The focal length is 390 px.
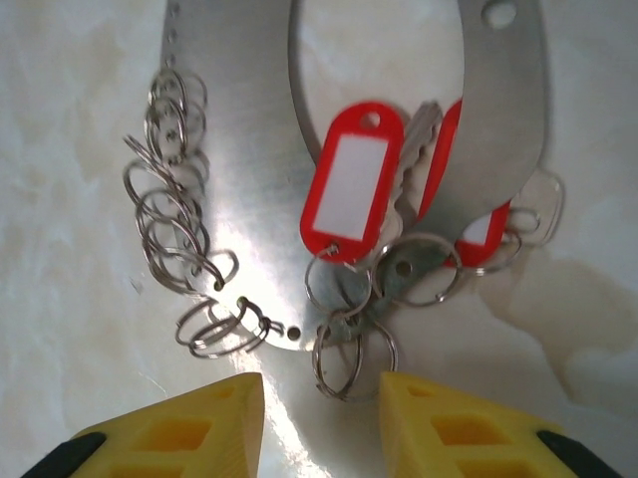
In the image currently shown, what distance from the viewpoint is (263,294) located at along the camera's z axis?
122mm

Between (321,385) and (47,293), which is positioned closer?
(321,385)

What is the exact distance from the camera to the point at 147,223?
5.45 inches

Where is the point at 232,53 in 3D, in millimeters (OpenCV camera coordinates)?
(-30, -66, 135)

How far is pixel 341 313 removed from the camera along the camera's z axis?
111 millimetres

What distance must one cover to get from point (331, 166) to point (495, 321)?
0.06m

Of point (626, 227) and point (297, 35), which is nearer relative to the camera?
point (626, 227)

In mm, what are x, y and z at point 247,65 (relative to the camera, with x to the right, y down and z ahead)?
(-24, -60, 132)

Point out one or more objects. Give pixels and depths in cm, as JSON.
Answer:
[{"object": "silver key", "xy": [419, 134], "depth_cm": 11.2}]

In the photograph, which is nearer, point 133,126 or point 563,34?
point 563,34

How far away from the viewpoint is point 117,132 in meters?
0.15

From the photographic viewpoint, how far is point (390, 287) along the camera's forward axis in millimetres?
108

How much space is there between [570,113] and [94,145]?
0.16m

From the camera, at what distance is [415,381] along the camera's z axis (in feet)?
0.27

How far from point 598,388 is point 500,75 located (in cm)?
8.5

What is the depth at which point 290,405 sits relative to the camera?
0.380 feet

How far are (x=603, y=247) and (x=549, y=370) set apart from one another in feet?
0.11

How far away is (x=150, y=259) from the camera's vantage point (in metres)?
0.13
